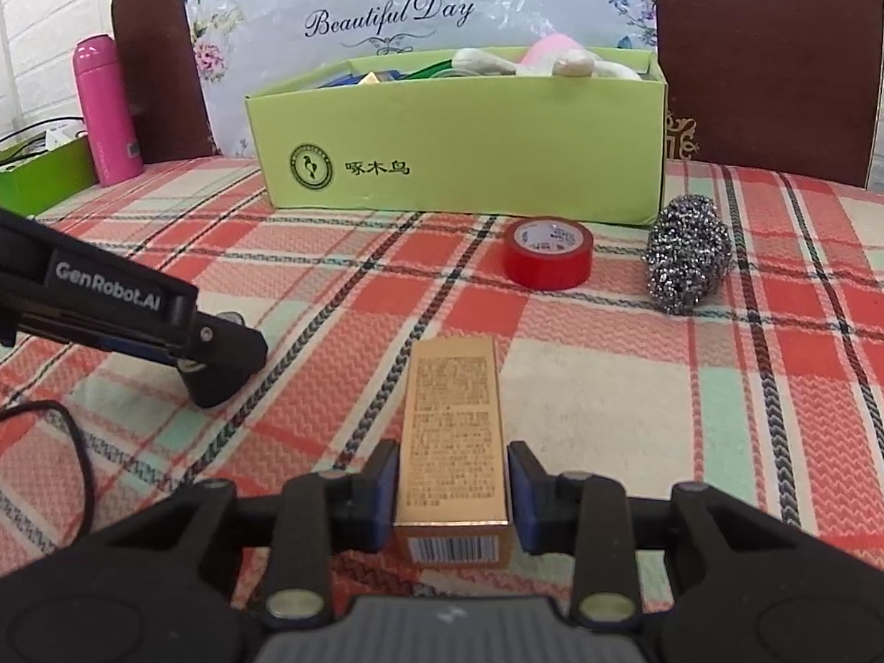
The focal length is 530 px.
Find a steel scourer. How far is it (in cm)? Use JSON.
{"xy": [688, 258], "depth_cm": 22.5}
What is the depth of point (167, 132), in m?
0.58
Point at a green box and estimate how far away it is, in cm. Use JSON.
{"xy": [464, 160], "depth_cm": 31.3}
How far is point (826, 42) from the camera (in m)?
0.31
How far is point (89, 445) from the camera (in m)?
0.19
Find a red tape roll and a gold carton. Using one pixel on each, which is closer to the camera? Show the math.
Red tape roll: pixel (547, 253), depth ≈ 25.5 cm
Gold carton: pixel (452, 452), depth ≈ 12.7 cm
Compare the depths: 12.7 < 25.5
Closer: gold carton
